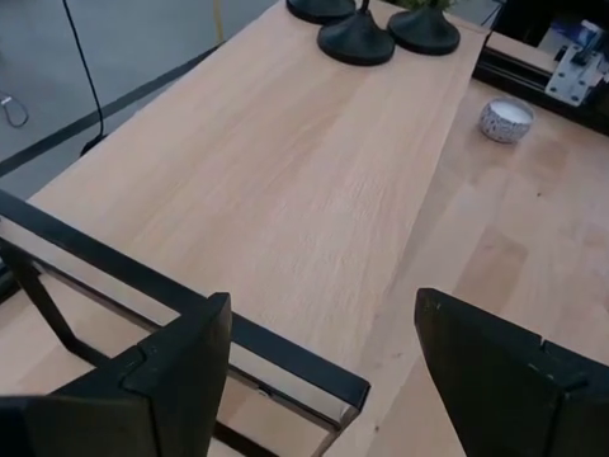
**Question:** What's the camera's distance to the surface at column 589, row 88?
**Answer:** 62.1 centimeters

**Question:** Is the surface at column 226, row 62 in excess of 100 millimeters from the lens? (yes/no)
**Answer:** Yes

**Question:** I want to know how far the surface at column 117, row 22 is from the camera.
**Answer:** 225.0 centimeters

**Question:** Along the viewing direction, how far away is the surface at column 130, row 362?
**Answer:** 6.6 centimeters

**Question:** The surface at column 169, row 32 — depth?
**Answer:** 226.4 centimeters

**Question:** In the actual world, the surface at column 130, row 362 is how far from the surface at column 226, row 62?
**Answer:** 30.1 centimeters

